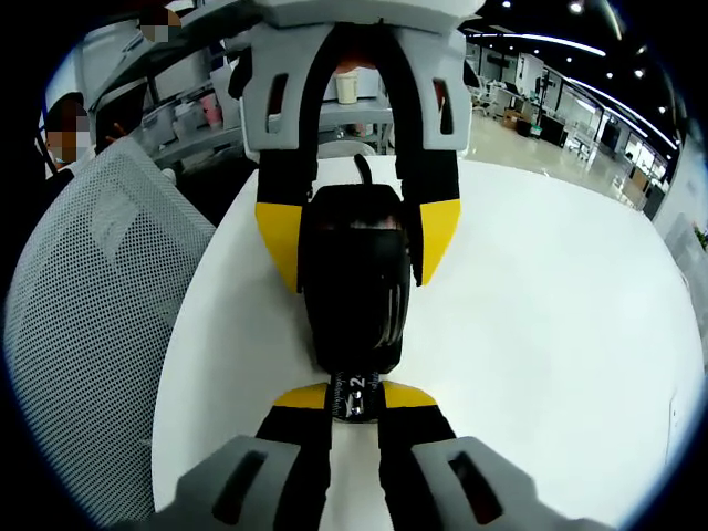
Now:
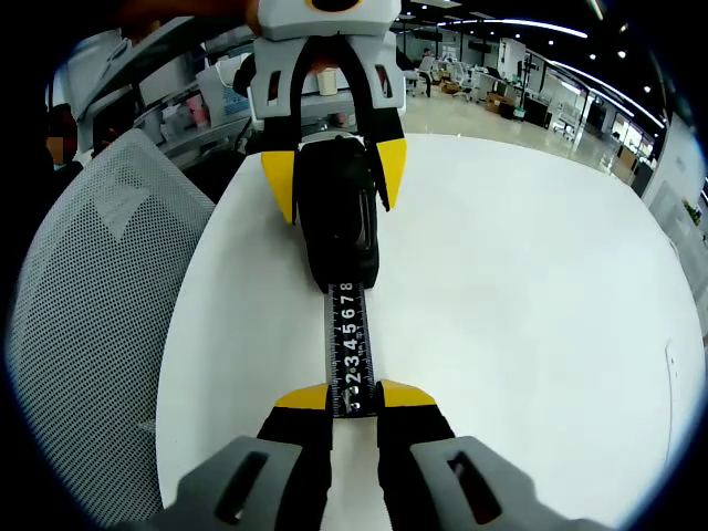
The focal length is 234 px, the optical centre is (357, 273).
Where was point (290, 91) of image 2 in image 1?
[300, 108]
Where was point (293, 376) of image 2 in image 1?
hidden
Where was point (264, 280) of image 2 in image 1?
[267, 341]
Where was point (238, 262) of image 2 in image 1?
[237, 311]
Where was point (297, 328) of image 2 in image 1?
hidden
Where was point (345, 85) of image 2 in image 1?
[365, 94]
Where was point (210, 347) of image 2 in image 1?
[206, 411]
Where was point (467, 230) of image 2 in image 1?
[503, 290]
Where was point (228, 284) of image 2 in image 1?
[225, 339]
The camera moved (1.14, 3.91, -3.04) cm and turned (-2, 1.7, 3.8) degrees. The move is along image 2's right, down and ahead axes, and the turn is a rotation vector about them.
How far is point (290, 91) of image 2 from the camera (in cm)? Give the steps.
Same point in image 1: (300, 108)
Lens distortion: too large to triangulate
Depth ≈ 10.8 cm
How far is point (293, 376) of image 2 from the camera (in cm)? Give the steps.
Same point in image 1: hidden, so can't triangulate
Depth ≈ 13.0 cm
